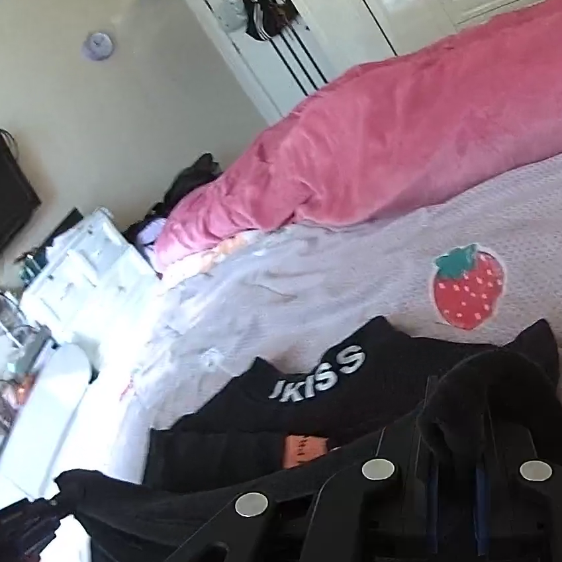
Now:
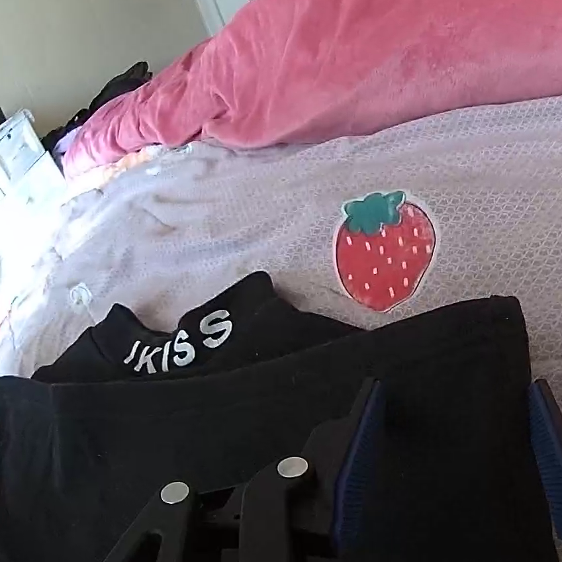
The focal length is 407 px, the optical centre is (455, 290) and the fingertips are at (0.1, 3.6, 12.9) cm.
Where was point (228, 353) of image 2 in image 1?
[363, 375]
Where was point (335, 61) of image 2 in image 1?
[402, 147]
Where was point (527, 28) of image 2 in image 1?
[544, 99]
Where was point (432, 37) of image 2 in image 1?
[474, 119]
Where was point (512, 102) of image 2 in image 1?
[546, 158]
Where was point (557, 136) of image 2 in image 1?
out of view
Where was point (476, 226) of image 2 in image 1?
[531, 260]
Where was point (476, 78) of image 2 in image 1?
[514, 146]
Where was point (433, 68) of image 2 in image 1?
[480, 144]
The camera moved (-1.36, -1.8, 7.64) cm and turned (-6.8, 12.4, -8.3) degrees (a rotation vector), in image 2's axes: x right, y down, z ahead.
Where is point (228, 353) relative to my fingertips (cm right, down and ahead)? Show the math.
In image 1: (363, 375)
Lens distortion: too large to triangulate
Depth ≈ 17.1 cm
Right of the camera ≈ -10.8 cm
Down from the camera ≈ 3.0 cm
From the fingertips = (right, down, depth) - fingertips = (-10.8, 3.0, 17.1) - (0.1, 3.6, 12.9) = (-10.9, -0.6, 4.2) cm
If I closed now, would that point be between the fingertips? no
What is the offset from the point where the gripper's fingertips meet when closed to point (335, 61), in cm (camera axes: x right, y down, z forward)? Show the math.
In image 1: (402, 147)
Lens distortion: too large to triangulate
Depth ≈ 26.7 cm
Right of the camera ≈ -9.2 cm
Down from the camera ≈ -17.6 cm
From the fingertips = (right, down, depth) - fingertips = (-9.2, -17.6, 26.7) - (0.1, 3.6, 12.9) = (-9.3, -21.2, 13.8) cm
If I closed now, would that point be between the fingertips? no
